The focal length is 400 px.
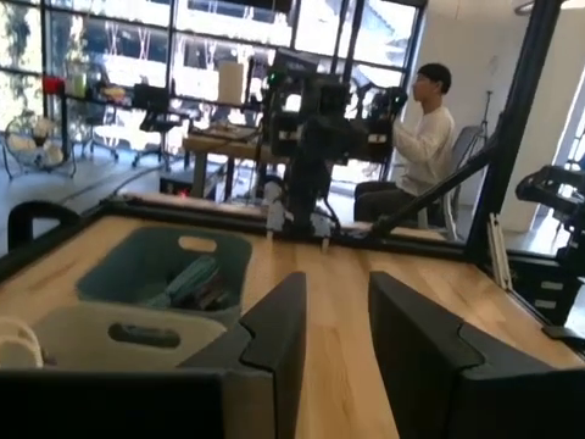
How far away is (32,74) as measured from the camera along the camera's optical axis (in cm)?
446.0

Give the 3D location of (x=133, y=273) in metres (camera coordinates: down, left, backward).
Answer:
(0.065, 0.189, -0.473)

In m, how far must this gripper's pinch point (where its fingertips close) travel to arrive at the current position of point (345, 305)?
0.455

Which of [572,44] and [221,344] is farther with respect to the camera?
[572,44]

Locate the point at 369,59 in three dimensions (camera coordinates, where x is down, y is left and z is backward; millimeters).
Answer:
(-1860, -899, -4561)

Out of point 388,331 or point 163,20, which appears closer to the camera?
point 388,331

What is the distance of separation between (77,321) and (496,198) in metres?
0.731

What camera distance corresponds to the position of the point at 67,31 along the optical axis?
440.2cm

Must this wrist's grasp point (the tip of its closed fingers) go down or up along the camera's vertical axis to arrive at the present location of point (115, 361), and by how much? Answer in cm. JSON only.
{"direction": "down", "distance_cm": 9.6}

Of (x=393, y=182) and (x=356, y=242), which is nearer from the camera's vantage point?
(x=356, y=242)

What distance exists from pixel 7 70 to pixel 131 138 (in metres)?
1.573

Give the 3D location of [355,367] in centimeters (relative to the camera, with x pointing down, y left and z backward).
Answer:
(15.7, -6.7, -41.5)

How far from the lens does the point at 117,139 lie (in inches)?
174.17

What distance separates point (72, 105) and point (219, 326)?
15.381 ft

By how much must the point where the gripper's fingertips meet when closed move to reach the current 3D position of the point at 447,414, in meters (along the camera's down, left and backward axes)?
(0.010, -0.011, 0.048)

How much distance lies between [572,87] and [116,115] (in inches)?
190.28

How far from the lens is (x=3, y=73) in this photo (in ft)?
14.653

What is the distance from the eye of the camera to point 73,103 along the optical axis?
4.146 m

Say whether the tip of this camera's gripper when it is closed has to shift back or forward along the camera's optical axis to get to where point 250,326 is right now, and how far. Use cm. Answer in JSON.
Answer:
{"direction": "back", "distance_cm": 3.6}

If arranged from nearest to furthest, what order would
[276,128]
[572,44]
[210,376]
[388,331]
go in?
[210,376]
[388,331]
[276,128]
[572,44]

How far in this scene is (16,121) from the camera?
4.146m

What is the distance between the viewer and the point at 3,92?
4.507m

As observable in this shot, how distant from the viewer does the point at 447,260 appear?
788mm

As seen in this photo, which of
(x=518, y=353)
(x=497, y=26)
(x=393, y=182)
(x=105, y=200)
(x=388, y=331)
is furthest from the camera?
(x=497, y=26)

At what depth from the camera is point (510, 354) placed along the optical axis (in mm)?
61

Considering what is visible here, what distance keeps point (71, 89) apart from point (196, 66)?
131.2cm

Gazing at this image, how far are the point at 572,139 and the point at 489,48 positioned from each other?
1.357 metres
